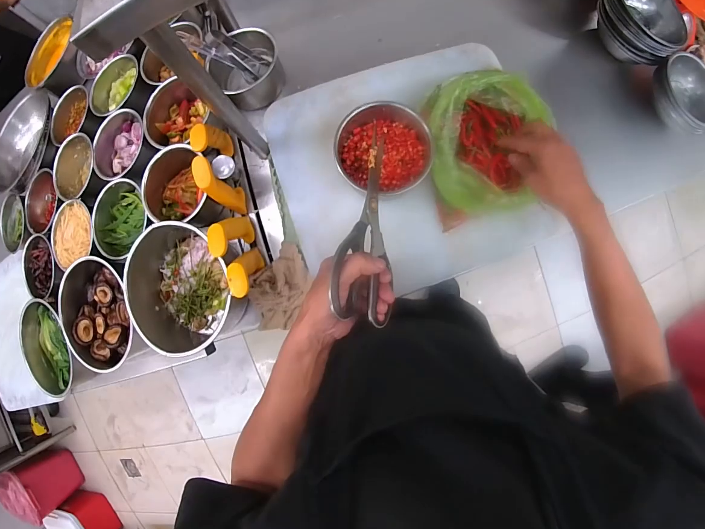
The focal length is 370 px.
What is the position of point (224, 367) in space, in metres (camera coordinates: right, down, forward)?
(-0.544, 0.432, 1.447)

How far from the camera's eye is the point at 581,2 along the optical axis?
1.875 feet

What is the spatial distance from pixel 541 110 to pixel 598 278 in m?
0.246

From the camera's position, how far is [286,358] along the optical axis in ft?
1.288

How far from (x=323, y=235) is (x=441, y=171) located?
0.613 feet

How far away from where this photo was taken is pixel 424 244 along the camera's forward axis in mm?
534

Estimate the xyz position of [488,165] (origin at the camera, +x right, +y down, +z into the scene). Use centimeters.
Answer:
(18.0, -13.2, 45.7)

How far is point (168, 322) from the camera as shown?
550mm

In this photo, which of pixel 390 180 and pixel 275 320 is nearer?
pixel 390 180

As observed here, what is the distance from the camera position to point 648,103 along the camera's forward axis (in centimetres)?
51.9

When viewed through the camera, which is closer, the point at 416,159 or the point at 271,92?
the point at 416,159

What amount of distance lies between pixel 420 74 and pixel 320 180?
0.771 feet

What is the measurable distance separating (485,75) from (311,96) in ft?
0.870

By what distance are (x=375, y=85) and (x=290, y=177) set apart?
0.640 ft

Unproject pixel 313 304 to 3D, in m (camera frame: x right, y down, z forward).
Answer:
(-0.041, 0.042, 0.385)

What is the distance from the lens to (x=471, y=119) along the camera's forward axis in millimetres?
482

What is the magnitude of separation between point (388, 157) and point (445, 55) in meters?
0.236

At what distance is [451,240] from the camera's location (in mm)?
510

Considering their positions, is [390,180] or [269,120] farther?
[269,120]

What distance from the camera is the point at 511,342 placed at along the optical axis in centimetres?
135.7

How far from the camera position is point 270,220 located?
56.5cm
